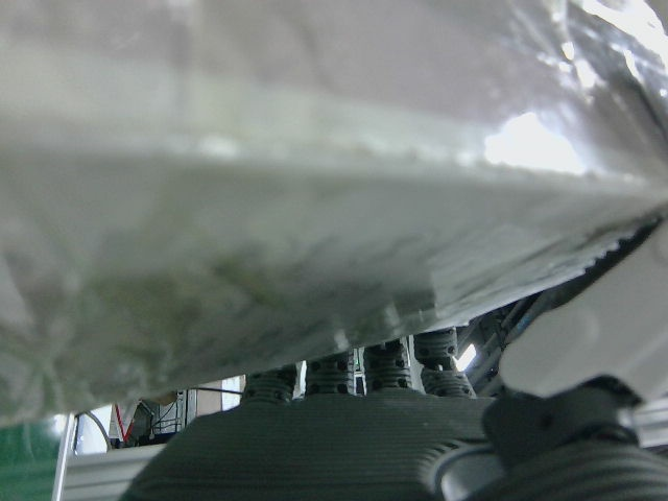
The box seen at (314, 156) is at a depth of 62 mm.
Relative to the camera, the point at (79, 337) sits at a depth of 86 mm.
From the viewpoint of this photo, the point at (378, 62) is 70 mm away.
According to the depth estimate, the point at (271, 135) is 60 mm from the camera.
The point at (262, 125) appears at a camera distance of 60 mm.
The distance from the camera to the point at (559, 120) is 79 mm.
